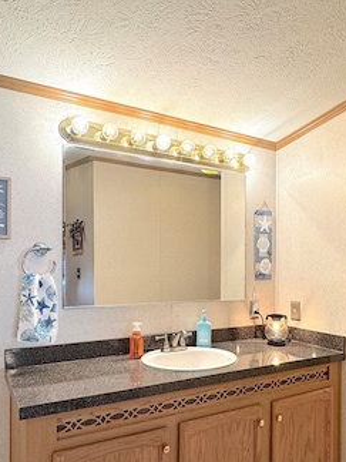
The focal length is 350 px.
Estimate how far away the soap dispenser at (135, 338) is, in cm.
177.9
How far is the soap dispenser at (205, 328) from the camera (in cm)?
199.1
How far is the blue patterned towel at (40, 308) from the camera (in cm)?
158.1
